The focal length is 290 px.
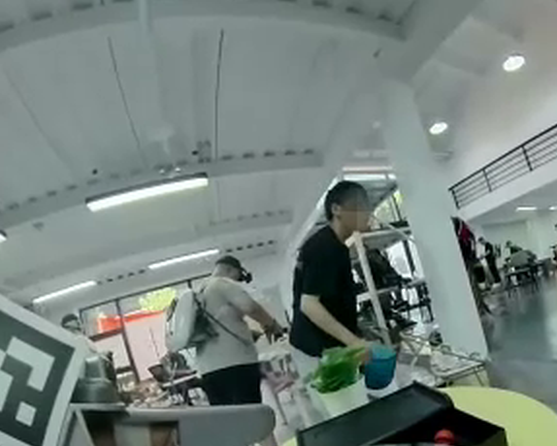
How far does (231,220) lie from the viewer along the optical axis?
519.9 cm

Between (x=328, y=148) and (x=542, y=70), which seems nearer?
(x=328, y=148)

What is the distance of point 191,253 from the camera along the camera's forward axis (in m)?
5.395

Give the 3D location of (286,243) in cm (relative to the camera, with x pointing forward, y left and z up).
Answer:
(581.5, -13.8, -37.9)

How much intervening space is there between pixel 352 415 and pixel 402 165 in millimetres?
1971

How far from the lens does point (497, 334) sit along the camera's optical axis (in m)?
1.906

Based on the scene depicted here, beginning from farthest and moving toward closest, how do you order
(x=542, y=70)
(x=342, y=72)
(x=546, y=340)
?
(x=542, y=70) → (x=342, y=72) → (x=546, y=340)

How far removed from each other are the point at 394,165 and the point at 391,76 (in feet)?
2.459

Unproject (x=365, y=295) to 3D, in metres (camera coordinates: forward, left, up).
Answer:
(1.939, -0.578, -0.493)

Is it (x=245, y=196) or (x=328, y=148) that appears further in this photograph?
(x=245, y=196)

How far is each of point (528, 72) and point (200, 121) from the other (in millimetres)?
6406

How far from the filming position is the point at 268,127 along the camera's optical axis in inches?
121.34

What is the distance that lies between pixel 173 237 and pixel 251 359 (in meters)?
3.519

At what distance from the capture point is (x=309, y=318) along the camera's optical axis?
1180mm

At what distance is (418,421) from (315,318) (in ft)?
2.766

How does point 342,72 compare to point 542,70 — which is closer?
point 342,72

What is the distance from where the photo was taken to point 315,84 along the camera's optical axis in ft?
8.483

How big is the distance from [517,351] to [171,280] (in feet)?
18.908

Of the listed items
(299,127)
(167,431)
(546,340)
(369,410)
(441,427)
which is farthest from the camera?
(299,127)

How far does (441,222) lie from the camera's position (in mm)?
1846

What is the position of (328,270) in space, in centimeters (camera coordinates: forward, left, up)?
(121.6, -20.0, -19.2)

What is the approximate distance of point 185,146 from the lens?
3138 mm

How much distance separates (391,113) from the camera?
2.170 m
